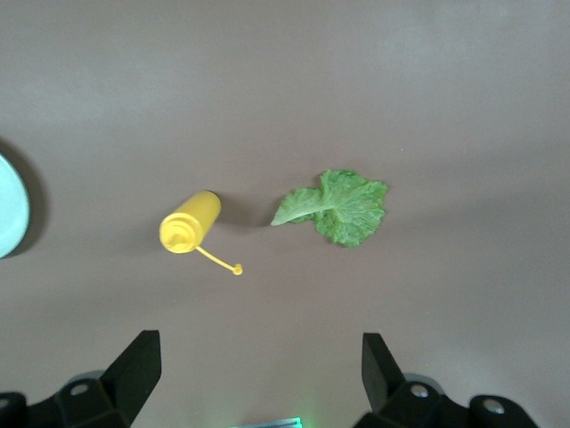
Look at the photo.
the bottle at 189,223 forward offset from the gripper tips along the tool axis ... 22.2 centimeters
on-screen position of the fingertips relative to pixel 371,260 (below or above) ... below
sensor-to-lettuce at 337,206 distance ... 50.5 centimeters
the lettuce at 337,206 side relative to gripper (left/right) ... right
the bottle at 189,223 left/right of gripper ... left
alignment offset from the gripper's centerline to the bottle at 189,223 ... 9.5 centimeters to the left, then 2.6 centimeters up
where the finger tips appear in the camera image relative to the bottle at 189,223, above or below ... below
